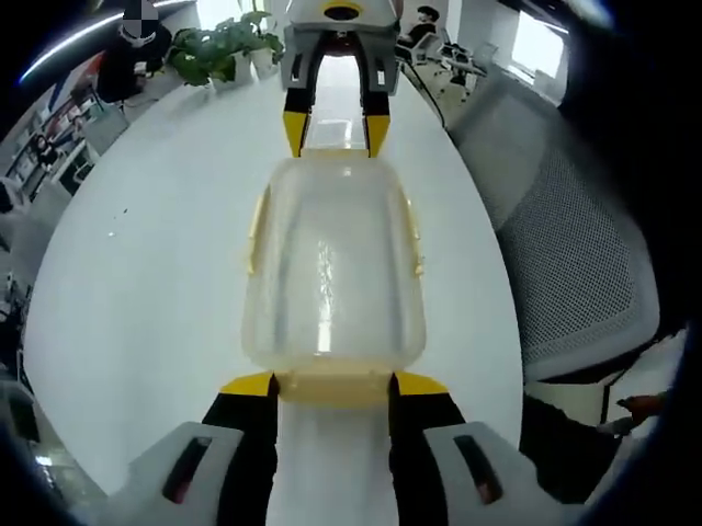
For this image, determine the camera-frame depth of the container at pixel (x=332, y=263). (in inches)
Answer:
7.7 inches.
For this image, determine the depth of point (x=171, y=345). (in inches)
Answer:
7.1 inches.
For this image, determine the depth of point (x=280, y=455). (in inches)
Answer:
5.4 inches.
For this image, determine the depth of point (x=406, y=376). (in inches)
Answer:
3.9 inches.
